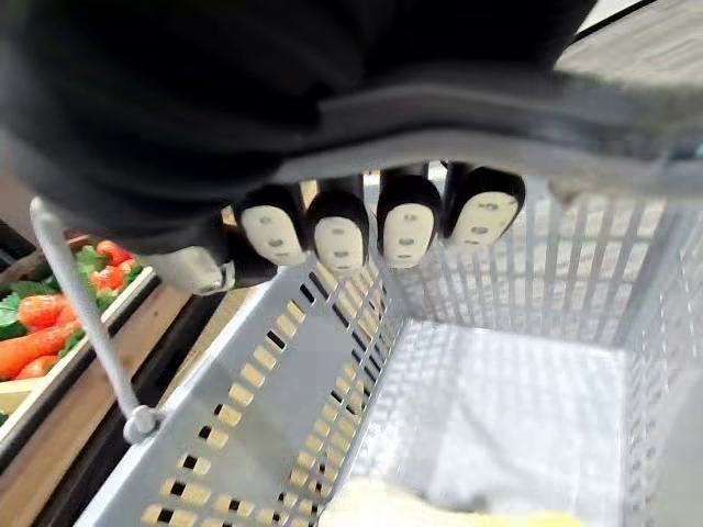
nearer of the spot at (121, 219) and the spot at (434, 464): spot at (121, 219)
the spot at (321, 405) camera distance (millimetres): 265
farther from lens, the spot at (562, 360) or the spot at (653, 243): spot at (562, 360)
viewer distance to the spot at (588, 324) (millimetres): 295
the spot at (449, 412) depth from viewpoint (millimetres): 320
